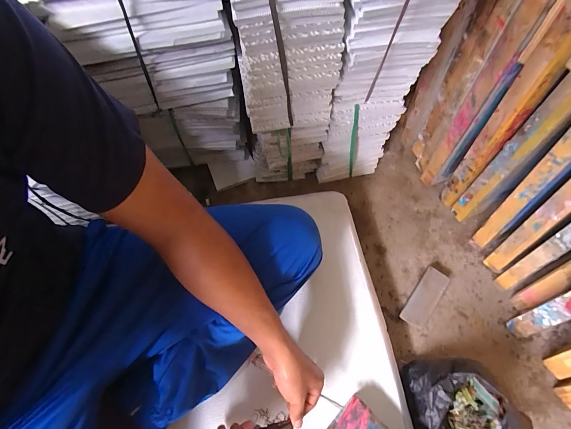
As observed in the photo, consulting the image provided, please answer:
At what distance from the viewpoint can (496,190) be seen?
62.9cm

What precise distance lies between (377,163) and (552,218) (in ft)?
1.247

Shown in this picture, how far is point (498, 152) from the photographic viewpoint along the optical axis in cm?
56.9

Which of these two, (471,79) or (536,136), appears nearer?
(536,136)

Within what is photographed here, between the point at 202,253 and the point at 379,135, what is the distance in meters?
0.511

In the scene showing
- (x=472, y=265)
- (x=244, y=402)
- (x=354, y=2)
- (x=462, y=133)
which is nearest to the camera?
(x=354, y=2)

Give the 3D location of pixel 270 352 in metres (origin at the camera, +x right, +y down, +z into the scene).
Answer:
(-0.023, 0.202, 0.439)

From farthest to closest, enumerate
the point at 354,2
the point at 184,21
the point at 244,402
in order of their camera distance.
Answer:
the point at 244,402 > the point at 184,21 > the point at 354,2

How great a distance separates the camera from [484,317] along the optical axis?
64.8 cm

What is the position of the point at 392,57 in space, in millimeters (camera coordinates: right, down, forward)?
(182, -267, 509)

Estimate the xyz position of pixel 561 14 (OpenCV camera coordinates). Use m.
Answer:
(0.356, -0.258, 0.386)

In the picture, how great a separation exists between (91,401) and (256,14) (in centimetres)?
58.6

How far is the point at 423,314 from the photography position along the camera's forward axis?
630 millimetres

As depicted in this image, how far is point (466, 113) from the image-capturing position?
1.887ft

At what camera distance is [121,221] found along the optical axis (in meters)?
0.351

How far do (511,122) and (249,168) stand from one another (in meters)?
0.564

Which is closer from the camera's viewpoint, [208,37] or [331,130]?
[208,37]

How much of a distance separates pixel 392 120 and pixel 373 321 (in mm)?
425

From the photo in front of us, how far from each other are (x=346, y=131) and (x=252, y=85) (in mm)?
246

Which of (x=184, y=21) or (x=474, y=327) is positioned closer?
(x=184, y=21)

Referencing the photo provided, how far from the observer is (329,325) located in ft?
1.961

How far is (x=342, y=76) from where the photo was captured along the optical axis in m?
0.527

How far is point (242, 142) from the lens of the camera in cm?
76.8
